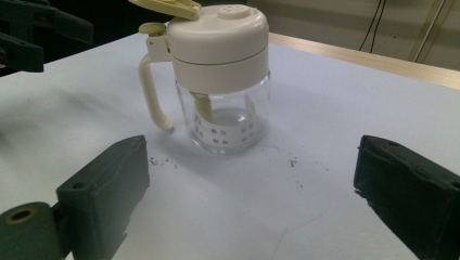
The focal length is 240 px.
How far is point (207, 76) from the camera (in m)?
0.170
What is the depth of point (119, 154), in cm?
7.5
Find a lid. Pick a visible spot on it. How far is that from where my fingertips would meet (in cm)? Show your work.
Where the fingertips would meet: at (248, 143), depth ≈ 11.2 cm
Lid: at (219, 39), depth ≈ 15.6 cm
Forward = object depth − fingertip depth = 15.6 − 11.2 = 4.4 cm
Right of the fingertips ≈ -1.5 cm
Down from the fingertips ≈ -6.6 cm
Total distance = √(forward² + right² + down²) = √(4.4² + (-1.5)² + (-6.6)²) = 8.1 cm
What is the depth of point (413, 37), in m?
1.164
